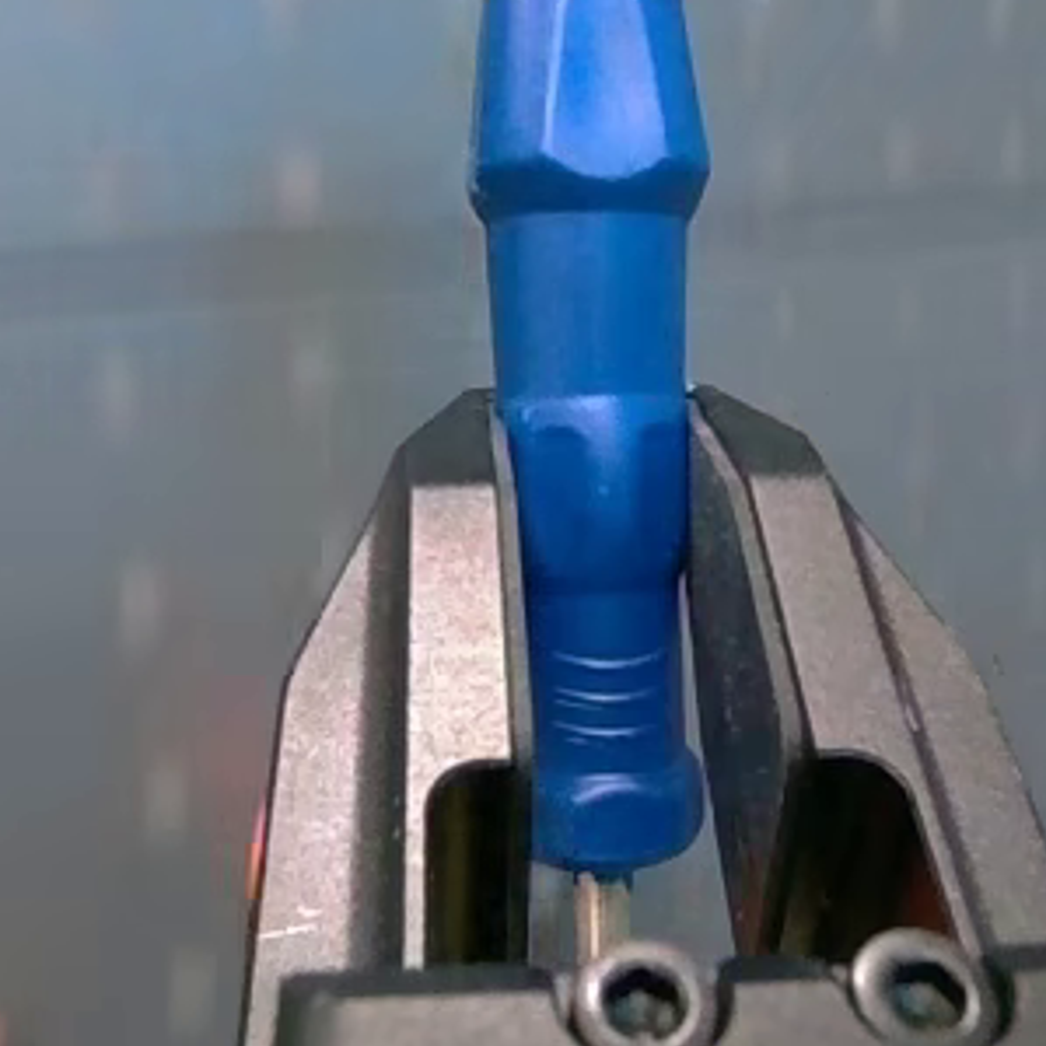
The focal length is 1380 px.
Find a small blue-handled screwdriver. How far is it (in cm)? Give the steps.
Pixel: (589, 159)
Endpoints: (498, 395), (683, 395)
Size in pixels = 683 - 498 = 185 px
Actual size ≈ 2.4 cm
Depth = focal length · actual size / size in pixels = 1380 · 2.4 / 185 = 17.9 cm
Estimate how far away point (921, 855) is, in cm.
11.2
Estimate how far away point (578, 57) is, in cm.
17.1
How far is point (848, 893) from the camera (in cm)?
12.4
